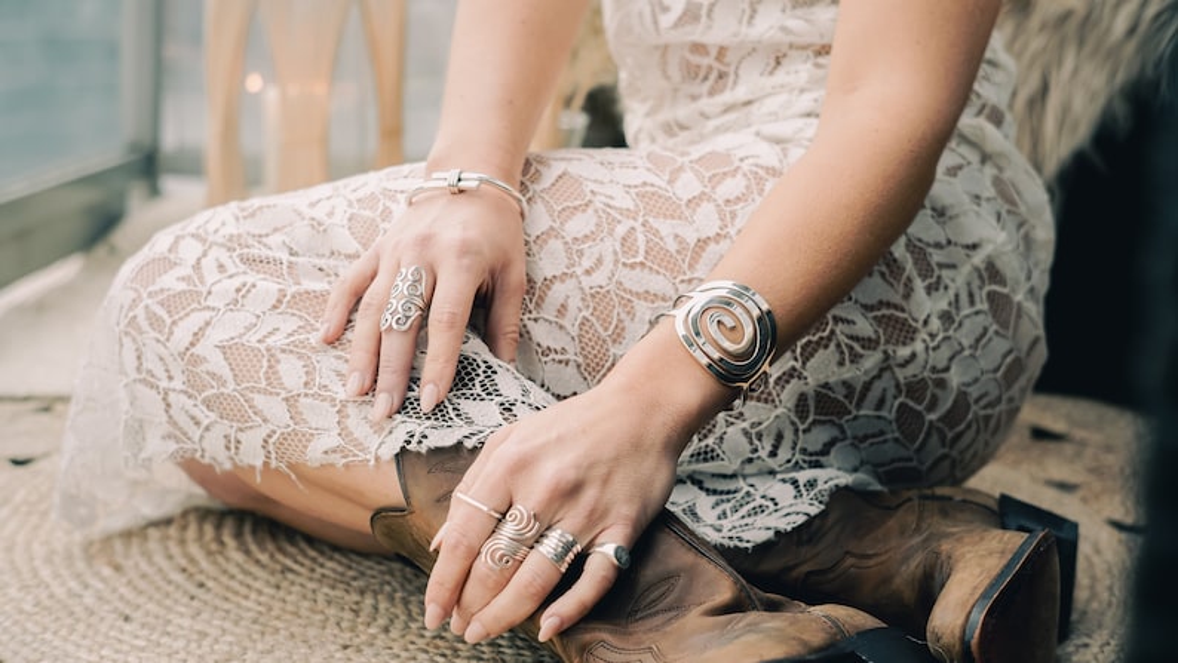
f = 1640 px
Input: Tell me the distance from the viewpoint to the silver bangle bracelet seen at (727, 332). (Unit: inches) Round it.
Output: 32in from the camera.
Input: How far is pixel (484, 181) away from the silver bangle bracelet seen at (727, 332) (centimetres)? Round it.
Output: I'd say 19cm.
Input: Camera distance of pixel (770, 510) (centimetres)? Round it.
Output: That's 92cm.
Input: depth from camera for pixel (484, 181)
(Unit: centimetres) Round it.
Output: I'd estimate 93cm.
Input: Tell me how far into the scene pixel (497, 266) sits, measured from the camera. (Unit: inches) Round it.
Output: Approximately 35in.
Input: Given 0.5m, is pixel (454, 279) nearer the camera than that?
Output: No
